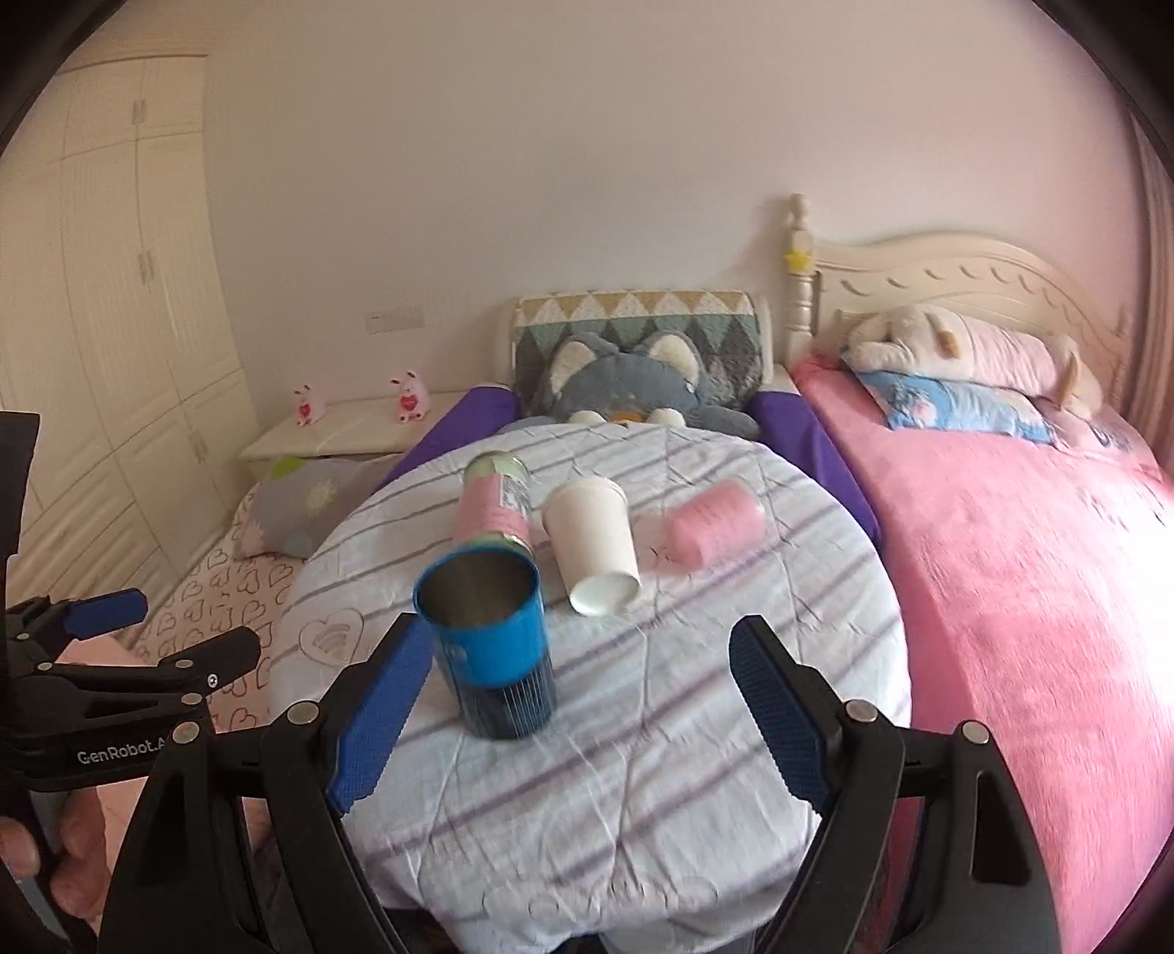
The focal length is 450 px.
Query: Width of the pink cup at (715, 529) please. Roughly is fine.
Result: ~2 in
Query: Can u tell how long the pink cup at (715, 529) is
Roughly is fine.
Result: ~4 in
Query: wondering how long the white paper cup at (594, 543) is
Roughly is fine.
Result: ~4 in
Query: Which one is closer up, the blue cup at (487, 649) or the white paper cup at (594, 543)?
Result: The blue cup
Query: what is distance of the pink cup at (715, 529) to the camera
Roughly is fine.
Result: ~13 in
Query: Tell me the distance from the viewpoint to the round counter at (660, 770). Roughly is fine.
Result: ~9 in
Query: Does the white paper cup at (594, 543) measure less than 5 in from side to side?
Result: Yes
